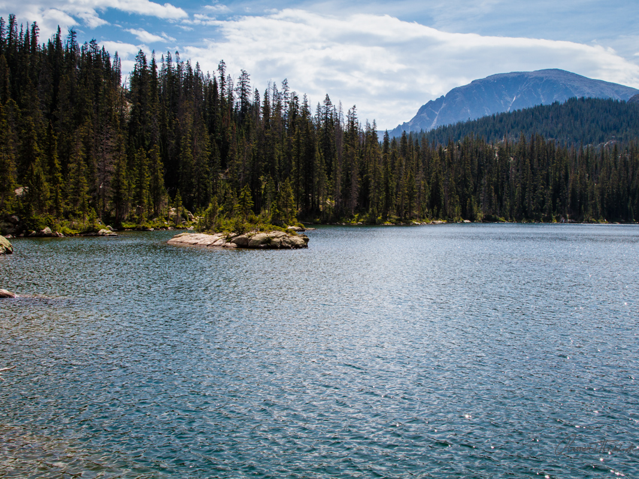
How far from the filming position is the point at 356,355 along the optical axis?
53.4 ft

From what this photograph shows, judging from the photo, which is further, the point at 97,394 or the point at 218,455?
the point at 97,394

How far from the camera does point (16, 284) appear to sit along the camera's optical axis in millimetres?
29122

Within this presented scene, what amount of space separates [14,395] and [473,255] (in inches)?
1873

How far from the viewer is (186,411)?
1171 centimetres

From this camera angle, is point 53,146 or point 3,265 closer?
point 3,265

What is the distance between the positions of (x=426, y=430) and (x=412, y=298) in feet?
53.1

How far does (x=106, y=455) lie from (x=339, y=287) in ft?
71.2

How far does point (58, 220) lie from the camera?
7334cm

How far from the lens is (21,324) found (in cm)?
1936

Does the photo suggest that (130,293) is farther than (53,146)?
No

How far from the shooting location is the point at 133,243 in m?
58.9

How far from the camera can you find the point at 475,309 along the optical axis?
23.9 m

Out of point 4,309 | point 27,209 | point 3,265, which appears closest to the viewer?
point 4,309

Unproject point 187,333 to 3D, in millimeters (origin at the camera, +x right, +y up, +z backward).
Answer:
(-5781, -4099, -18931)

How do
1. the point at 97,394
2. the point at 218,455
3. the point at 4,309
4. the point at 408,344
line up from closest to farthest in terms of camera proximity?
the point at 218,455, the point at 97,394, the point at 408,344, the point at 4,309

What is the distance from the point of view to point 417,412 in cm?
1181

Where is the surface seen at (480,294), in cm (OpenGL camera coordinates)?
(1033, -356, -2784)

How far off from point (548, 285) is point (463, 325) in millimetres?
14778

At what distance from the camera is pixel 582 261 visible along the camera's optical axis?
153ft

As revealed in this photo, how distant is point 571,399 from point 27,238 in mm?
73643

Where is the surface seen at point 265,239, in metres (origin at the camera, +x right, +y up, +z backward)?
(-7.22, 0.02, -58.06)

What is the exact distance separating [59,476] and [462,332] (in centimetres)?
1588
